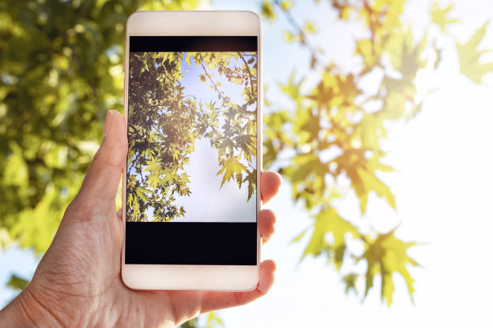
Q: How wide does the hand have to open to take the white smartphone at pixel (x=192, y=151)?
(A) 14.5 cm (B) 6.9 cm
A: (B)
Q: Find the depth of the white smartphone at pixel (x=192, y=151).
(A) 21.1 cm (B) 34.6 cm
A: (B)
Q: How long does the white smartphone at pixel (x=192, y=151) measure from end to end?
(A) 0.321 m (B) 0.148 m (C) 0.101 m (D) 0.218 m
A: (B)
